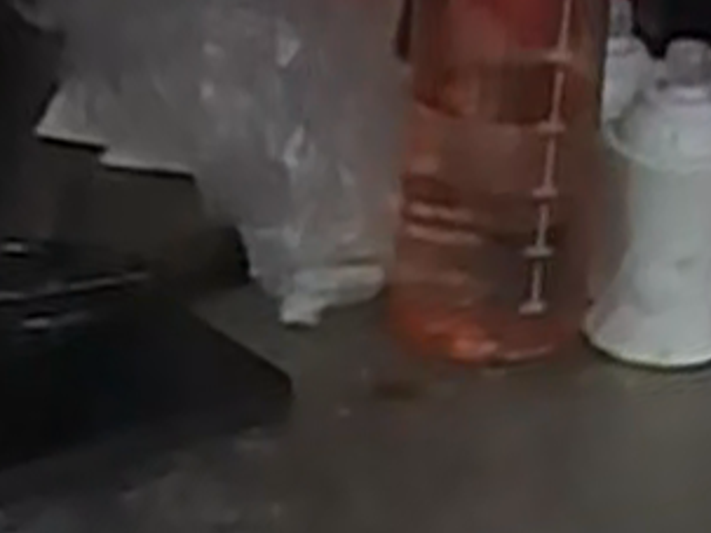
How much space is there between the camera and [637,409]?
0.679 m

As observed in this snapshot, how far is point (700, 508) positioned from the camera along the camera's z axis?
63.0 centimetres

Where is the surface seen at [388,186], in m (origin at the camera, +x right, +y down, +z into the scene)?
(0.014, -0.032, 0.761)

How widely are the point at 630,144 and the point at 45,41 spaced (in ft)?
1.368

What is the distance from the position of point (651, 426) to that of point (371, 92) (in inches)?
6.92

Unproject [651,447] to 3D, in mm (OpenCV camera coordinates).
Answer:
(107, 65, 657)

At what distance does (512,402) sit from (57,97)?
38.7 centimetres

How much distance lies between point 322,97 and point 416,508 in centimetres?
18.5

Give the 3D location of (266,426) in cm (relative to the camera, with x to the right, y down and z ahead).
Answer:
(-3.2, 5.8, 66.9)

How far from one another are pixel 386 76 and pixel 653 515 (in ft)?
0.694

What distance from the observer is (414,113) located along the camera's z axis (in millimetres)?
743

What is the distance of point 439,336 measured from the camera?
2.423 ft

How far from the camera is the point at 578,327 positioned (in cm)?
72.6

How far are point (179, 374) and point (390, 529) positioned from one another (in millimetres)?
122

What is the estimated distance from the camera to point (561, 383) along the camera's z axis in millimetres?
712

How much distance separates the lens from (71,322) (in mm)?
709

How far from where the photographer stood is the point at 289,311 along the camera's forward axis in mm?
741

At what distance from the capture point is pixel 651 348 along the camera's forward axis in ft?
2.371
